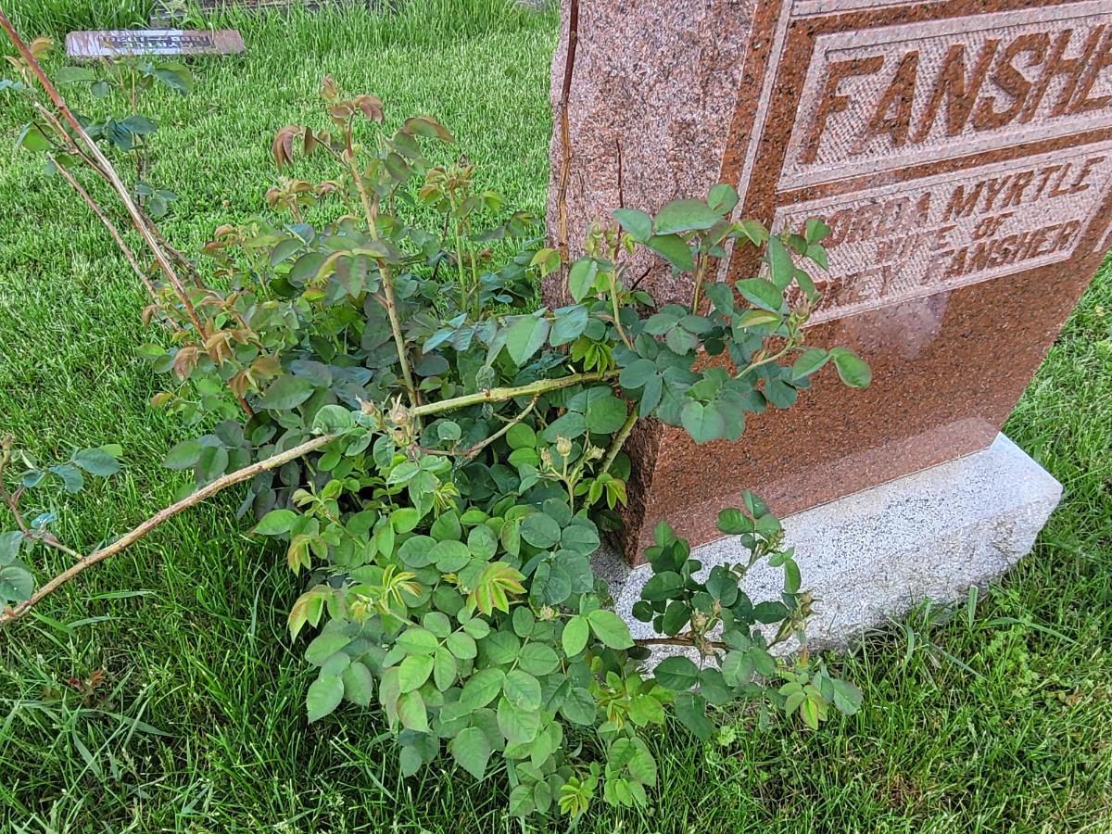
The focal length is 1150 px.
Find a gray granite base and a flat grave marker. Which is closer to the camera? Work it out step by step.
Gray granite base: at (891, 544), depth ≈ 199.2 cm
Flat grave marker: at (152, 43), depth ≈ 361.7 cm
Comparison: 199.2 < 361.7
Closer: gray granite base
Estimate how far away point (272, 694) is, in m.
1.75
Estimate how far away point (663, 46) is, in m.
1.50
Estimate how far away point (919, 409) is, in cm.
200.6
